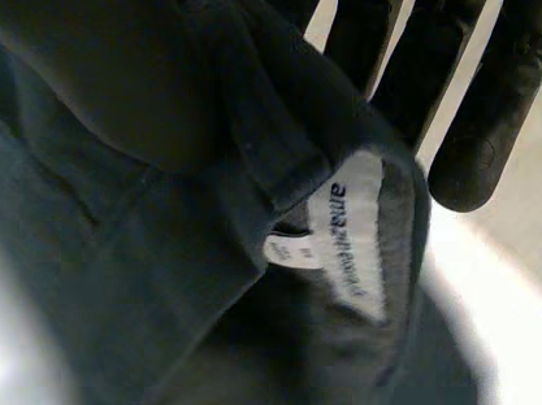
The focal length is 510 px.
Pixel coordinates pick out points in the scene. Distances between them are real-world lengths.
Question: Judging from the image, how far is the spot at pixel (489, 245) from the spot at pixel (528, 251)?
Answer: 5.0 cm.

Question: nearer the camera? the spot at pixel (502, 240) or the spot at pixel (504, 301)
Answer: The spot at pixel (504, 301).

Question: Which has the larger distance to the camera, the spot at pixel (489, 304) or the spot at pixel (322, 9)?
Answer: The spot at pixel (322, 9).

